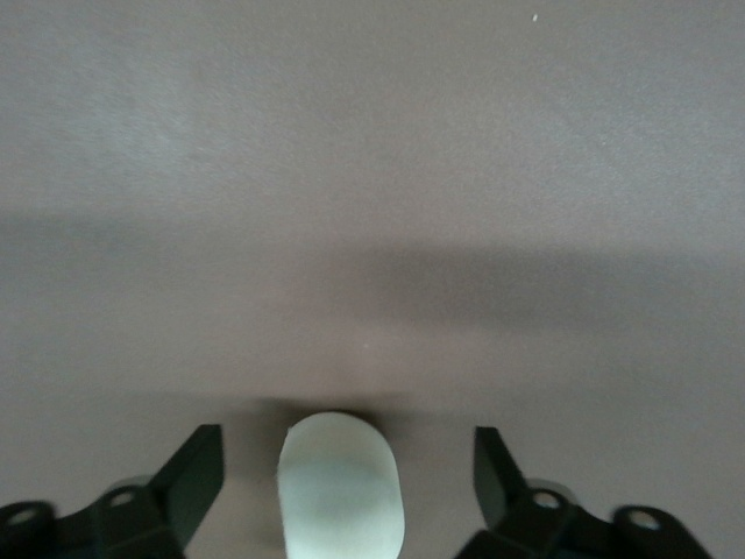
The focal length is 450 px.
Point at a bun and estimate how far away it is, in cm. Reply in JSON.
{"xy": [340, 483], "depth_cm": 15.9}
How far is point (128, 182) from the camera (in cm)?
16.5
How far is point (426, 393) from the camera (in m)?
0.185
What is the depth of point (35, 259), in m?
0.169
